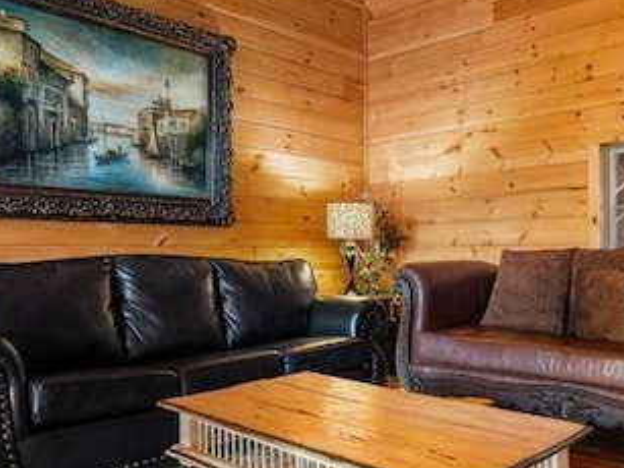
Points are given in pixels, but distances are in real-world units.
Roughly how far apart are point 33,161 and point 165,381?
4.64 ft

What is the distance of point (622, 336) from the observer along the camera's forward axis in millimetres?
2574

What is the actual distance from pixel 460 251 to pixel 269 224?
1.32m

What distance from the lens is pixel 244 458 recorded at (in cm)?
176

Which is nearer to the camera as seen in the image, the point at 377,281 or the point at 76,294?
the point at 76,294

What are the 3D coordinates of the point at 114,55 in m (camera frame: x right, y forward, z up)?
(-1.03, 3.60, 0.97)

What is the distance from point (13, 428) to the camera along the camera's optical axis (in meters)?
2.30

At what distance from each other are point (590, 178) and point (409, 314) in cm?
140

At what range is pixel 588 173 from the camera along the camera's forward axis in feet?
11.2

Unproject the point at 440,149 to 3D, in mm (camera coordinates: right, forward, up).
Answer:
(935, 4286, 612)

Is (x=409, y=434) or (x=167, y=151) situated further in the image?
(x=167, y=151)

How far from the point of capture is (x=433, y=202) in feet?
14.2

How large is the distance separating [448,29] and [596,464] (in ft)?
10.2

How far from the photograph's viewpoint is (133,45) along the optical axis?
3.66m

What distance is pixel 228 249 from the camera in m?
4.01

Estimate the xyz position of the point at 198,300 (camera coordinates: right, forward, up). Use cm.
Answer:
(-56, 331, -34)

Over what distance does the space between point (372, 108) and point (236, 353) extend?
249 centimetres

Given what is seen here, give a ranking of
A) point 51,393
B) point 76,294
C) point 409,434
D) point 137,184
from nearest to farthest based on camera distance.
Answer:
point 409,434, point 51,393, point 76,294, point 137,184

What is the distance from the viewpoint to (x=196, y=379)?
8.78 feet

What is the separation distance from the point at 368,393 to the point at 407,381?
1.24m

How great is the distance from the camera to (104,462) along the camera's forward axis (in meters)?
2.45

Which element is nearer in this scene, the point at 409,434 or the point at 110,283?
the point at 409,434

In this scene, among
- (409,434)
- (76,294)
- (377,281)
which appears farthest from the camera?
(377,281)
